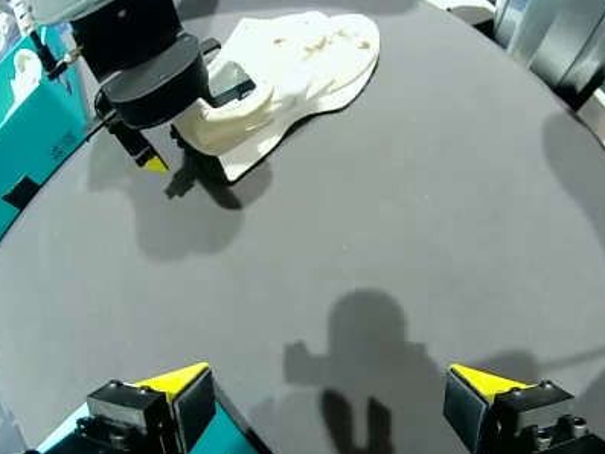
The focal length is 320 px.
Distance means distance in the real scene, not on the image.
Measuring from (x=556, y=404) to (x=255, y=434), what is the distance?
27.7 cm

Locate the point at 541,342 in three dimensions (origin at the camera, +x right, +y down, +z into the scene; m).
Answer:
(0.244, 0.116, 0.249)

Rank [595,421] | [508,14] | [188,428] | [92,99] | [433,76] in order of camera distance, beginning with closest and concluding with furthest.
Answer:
[188,428], [595,421], [433,76], [92,99], [508,14]

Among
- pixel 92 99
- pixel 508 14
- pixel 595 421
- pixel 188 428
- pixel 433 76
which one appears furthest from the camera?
pixel 508 14

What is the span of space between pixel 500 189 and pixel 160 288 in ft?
1.280

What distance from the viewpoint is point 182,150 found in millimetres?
380

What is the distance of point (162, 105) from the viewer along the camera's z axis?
0.174 metres

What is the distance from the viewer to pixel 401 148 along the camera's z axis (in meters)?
0.344

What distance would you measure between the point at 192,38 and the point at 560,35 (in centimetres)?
76.8

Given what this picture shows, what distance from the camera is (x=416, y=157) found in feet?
1.110

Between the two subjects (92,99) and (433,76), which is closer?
(433,76)

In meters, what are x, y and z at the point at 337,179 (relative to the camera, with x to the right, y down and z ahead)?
(0.036, -0.051, 0.339)

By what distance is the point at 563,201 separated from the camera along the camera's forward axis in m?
0.299

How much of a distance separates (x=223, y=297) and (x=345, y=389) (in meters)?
0.146

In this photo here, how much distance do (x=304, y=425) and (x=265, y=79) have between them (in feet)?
1.062

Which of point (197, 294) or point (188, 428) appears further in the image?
point (197, 294)

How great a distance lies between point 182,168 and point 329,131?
0.593ft

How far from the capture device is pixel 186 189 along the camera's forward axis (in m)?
0.358

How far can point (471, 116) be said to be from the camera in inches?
13.86

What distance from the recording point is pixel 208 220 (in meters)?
0.340

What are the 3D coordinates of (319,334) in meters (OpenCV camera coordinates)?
(0.014, 0.098, 0.285)

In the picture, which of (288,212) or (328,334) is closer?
(328,334)

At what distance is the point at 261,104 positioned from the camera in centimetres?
29.2
